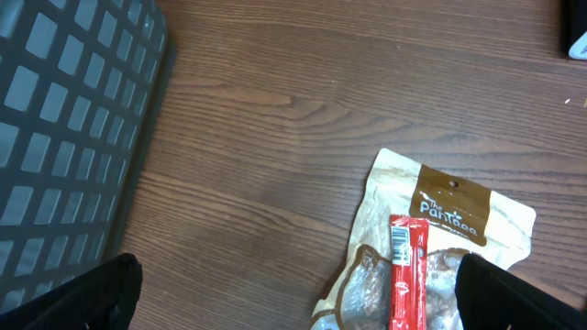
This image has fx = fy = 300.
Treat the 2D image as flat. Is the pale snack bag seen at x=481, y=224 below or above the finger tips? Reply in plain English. The pale snack bag seen at x=481, y=224 appears above the finger tips in the 2D image.
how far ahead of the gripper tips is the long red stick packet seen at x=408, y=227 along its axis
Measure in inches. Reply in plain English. The along-axis distance from the fingertips to the long red stick packet seen at x=408, y=227 works out to 5.6 inches.
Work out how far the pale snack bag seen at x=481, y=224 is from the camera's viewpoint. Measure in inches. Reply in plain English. From where the picture was taken, the pale snack bag is about 10.6 inches away.
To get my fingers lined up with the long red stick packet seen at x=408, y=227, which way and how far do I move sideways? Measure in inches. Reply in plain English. Compared with the fingertips, the long red stick packet seen at x=408, y=227 sits off to the side by 4.0 inches to the right.
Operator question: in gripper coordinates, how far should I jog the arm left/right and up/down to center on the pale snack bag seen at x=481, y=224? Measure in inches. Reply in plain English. Aligning the claw with the pale snack bag seen at x=481, y=224 in the gripper frame takes 6.7 inches to the right and 3.7 inches down.
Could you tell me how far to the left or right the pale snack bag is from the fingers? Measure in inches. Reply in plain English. With respect to the gripper tips, the lateral displacement of the pale snack bag is 6.7 inches to the right.
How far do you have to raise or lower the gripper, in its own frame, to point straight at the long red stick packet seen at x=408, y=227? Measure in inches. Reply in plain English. The gripper's vertical error to the long red stick packet seen at x=408, y=227, expressed in its own frame, is 3.7 inches down.
